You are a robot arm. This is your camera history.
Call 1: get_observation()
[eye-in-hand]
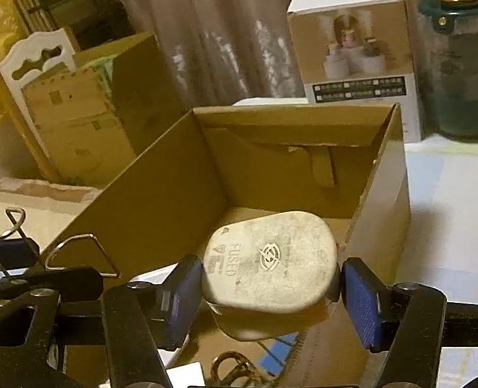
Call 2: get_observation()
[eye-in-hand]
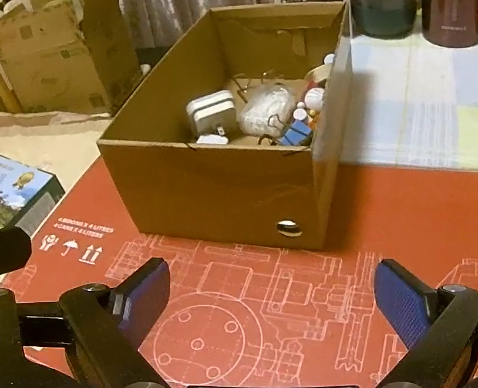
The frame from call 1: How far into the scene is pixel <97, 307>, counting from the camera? Around 9.3 cm
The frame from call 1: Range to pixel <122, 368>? Around 6.7 cm
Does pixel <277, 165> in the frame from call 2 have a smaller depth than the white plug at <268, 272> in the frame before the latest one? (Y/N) N
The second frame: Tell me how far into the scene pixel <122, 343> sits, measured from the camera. Around 7.4 cm
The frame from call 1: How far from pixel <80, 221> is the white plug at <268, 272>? Around 24.6 cm
